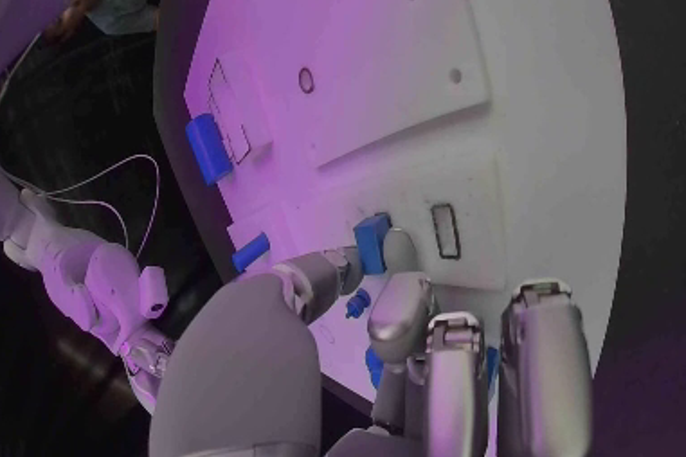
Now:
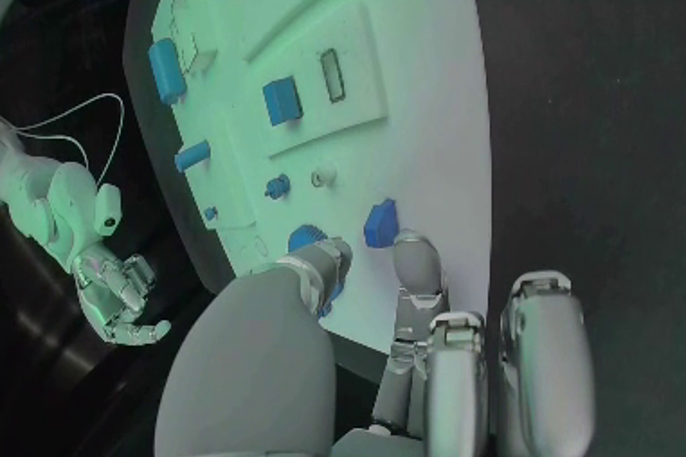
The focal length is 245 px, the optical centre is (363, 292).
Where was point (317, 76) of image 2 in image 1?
[425, 225]
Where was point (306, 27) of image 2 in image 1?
[407, 157]
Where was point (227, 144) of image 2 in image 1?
[292, 244]
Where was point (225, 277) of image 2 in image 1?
hidden
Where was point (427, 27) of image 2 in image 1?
[566, 206]
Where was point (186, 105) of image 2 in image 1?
[235, 188]
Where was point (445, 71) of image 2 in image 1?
[576, 256]
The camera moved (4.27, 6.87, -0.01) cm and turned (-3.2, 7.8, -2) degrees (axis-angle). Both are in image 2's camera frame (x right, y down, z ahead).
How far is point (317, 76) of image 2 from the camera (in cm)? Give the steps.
In image 1: (425, 225)
Lens distortion: too large to triangulate
Depth by eye ≈ 12.0 cm
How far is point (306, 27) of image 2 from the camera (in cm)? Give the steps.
In image 1: (407, 157)
Lens distortion: too large to triangulate
Depth by eye ≈ 11.2 cm
